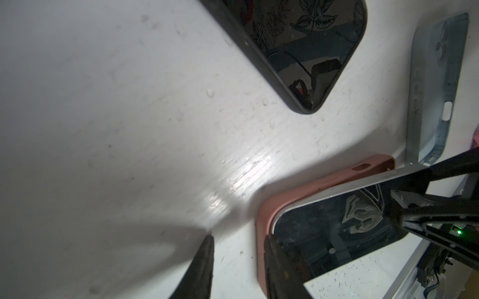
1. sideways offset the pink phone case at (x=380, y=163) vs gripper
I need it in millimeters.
right: 117 mm
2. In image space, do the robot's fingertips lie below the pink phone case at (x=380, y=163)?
yes
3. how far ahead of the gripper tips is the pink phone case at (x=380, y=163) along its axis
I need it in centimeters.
approx. 5.3 cm
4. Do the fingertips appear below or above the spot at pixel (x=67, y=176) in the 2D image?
below
